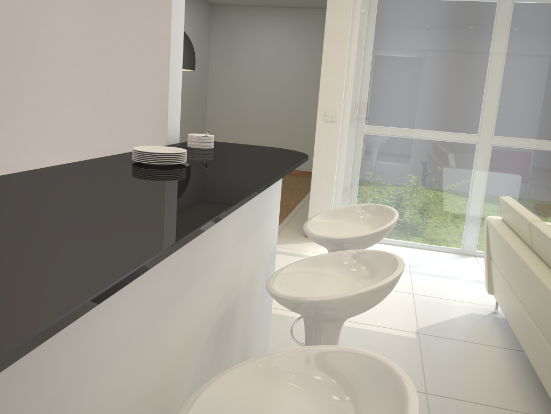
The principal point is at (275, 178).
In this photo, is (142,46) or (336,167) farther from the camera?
(336,167)

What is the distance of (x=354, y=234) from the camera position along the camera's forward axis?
2259 millimetres

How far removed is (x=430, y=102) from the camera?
16.2 feet

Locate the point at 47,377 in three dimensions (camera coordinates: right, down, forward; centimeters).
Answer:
(-36, 31, 76)

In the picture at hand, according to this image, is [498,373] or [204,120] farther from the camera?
[204,120]

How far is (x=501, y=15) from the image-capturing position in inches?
183

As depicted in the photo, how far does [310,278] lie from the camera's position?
5.46ft

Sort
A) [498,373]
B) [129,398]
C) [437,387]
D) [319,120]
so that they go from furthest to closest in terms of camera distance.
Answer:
[319,120]
[498,373]
[437,387]
[129,398]

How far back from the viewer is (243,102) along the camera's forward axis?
9.55 meters

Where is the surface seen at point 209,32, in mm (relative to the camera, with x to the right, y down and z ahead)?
(-1305, -2890, 9434)

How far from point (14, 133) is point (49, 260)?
7.38 feet

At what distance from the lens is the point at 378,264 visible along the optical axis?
166 centimetres

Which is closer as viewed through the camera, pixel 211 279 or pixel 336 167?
pixel 211 279

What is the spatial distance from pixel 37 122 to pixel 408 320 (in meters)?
2.75

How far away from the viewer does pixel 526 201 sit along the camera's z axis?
4.86 meters

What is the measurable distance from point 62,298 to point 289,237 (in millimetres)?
4600

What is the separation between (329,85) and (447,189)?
1655mm

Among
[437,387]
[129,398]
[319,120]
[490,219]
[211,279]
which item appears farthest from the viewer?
[319,120]

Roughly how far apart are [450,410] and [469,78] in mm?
3409

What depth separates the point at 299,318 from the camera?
2.46m

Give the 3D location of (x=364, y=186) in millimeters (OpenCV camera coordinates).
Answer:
(969, 87, 5215)

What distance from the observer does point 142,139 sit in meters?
2.53

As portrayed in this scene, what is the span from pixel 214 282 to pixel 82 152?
1477 mm
